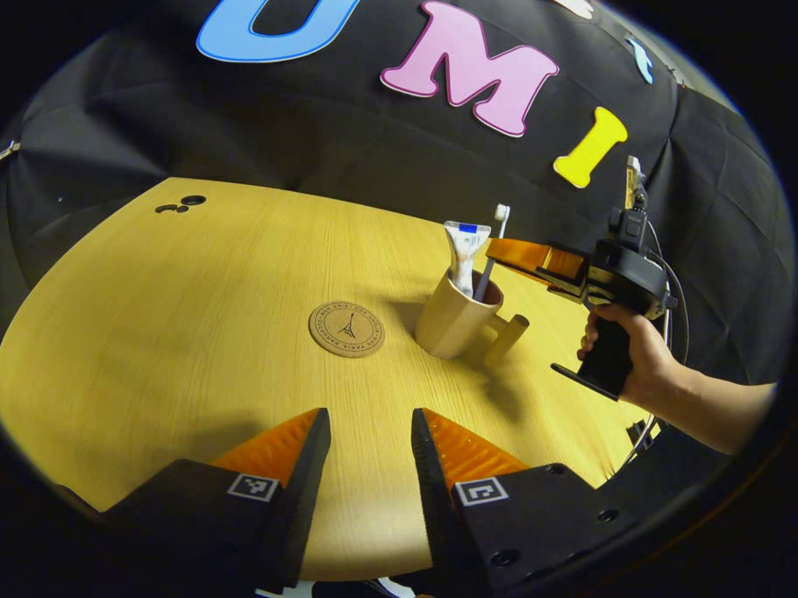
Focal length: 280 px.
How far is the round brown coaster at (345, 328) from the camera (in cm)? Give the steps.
Actual size ≈ 8.8 cm
Opposite edges: (309, 329), (383, 329)
Size in pixels = 383 - 309 = 74 px
Distance = focal length · actual size / size in pixels = 280 · 8.8 / 74 = 33.3 cm
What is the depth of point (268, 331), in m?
0.282
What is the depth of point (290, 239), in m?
0.437
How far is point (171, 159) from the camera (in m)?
0.432
